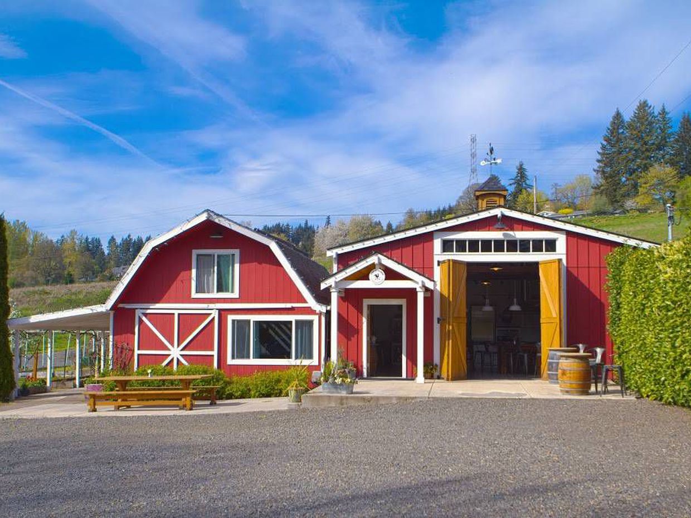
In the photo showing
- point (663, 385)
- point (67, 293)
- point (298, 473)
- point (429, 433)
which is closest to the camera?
point (298, 473)

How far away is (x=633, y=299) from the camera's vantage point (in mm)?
11960

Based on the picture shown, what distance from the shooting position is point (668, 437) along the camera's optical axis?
319 inches

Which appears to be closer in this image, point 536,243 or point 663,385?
point 663,385

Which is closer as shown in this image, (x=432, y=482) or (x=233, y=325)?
(x=432, y=482)

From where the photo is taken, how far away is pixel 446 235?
648 inches

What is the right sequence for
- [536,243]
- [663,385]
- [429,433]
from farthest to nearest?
[536,243] > [663,385] > [429,433]

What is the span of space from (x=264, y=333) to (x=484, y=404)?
24.3ft

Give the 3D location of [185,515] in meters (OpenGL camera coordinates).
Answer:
(-1.30, -2.08, -5.48)

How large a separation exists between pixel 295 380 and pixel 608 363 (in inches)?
294

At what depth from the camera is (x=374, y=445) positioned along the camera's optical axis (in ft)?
26.9

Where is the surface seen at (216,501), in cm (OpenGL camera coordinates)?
(-112, -210, -585)

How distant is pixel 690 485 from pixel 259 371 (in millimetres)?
12419

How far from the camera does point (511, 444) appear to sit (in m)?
7.92

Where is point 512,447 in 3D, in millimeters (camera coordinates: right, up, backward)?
(1933, -2178, -7705)

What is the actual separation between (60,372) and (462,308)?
22763mm

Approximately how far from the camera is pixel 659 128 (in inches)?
2565

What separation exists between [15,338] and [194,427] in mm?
10625

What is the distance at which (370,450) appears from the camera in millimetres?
7901

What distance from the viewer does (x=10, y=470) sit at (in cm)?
784

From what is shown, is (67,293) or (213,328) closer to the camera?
(213,328)

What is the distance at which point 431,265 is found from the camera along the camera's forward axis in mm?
16434

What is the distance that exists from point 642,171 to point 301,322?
55721 mm
